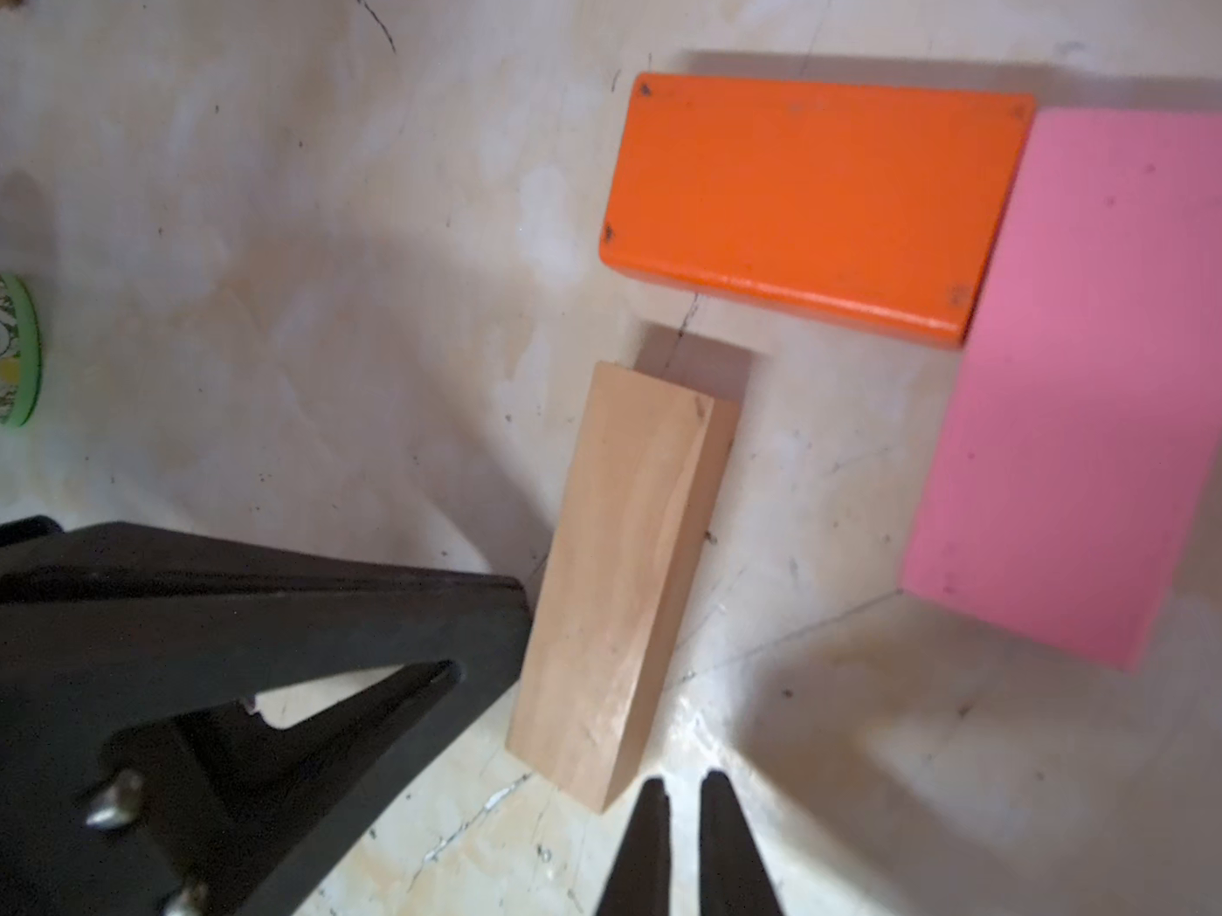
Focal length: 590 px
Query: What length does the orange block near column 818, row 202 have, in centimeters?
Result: 5.8
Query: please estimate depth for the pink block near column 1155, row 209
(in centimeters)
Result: 6.7
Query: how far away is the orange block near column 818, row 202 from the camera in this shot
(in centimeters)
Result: 8.4
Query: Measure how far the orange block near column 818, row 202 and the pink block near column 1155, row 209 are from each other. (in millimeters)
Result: 39
